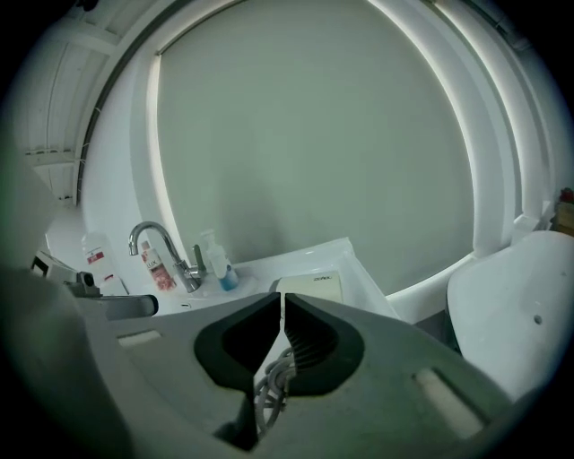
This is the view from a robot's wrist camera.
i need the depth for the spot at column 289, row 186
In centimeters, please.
45.7

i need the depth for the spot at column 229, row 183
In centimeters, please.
49.3

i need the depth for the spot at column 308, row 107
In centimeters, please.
37.3

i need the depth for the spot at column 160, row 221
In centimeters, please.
54.6

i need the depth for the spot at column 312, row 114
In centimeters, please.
37.8

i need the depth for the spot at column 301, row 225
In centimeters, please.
48.2

